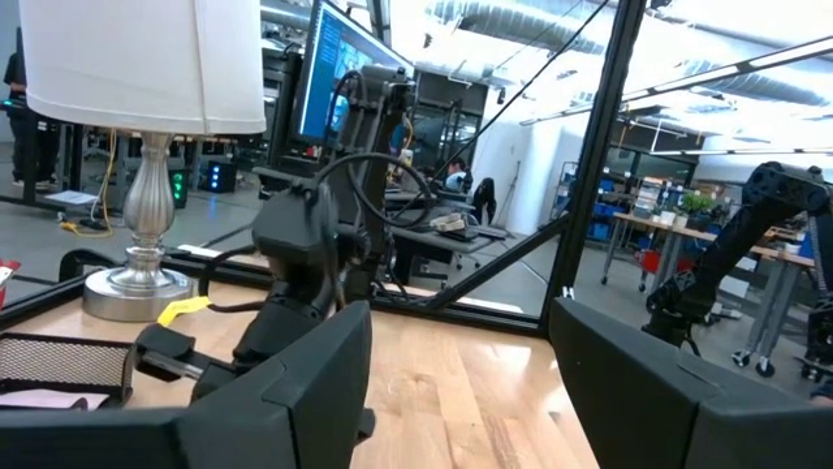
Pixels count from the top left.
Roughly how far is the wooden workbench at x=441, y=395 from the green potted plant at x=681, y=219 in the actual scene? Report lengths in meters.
4.196m
